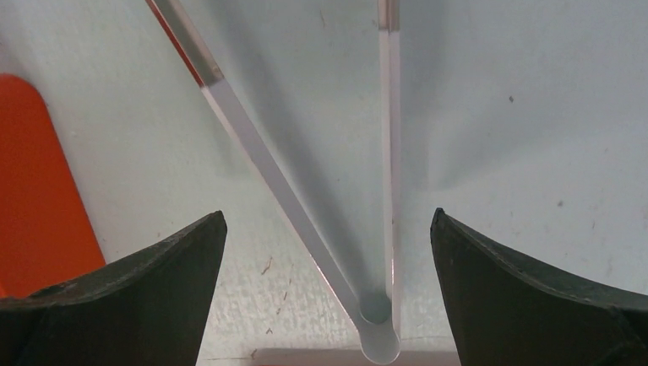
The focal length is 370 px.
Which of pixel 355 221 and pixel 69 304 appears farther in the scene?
pixel 355 221

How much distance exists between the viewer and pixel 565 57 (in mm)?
133

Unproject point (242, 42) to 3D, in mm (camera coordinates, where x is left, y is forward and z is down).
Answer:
(32, 140, -54)

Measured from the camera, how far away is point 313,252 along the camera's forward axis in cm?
17.6

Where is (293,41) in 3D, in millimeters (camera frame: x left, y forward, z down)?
(12, 138, -54)

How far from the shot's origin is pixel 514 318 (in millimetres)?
81

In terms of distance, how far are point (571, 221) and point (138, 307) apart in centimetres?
17.1

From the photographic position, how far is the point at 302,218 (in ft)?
0.55

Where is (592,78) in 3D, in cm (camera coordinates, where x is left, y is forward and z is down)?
(-10.3, 13.5, -4.0)

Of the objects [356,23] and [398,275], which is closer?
[356,23]

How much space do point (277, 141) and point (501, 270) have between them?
0.10 meters

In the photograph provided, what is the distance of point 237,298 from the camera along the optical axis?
0.19 m

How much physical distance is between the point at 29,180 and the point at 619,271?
26.2 cm

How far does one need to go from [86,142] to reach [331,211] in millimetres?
113

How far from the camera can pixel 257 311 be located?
19.4 centimetres

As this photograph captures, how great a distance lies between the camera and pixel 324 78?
143 mm

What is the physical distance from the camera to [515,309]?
3.18 inches

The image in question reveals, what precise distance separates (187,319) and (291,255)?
0.236 ft

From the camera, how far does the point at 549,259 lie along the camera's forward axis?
168mm

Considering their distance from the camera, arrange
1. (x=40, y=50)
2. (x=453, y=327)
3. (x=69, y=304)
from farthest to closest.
(x=40, y=50) > (x=453, y=327) > (x=69, y=304)

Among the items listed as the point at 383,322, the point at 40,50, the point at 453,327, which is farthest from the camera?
the point at 383,322

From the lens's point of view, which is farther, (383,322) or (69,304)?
(383,322)

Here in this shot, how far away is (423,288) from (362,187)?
0.06m
